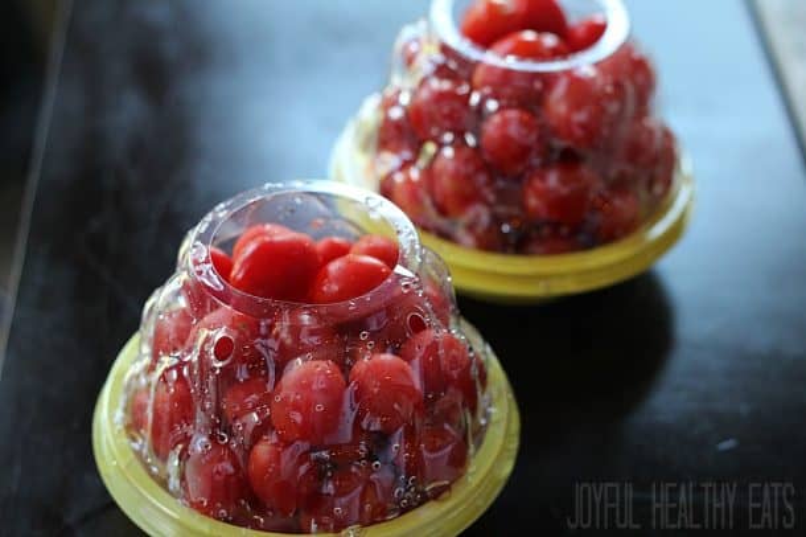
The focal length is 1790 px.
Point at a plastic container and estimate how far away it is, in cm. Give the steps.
Location: (330, 443)
Edge pixels: (101, 396), (509, 392)
Size in the image = √((509 - 101)² + (396 - 392)²) = 408 px
True size ≈ 12.4 cm
Depth = focal length · true size / size in the image = 1790 · 12.4 / 408 = 54.4 cm
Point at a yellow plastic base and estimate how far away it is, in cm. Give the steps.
Location: (531, 267)
Edge pixels: (330, 175), (650, 265)
Size in the image = √((650 - 330)² + (265 - 175)²) = 332 px
True size ≈ 11.8 cm
Depth = focal length · true size / size in the image = 1790 · 11.8 / 332 = 63.6 cm
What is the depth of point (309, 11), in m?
0.800
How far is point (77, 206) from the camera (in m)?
0.673
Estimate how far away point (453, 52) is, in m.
0.645
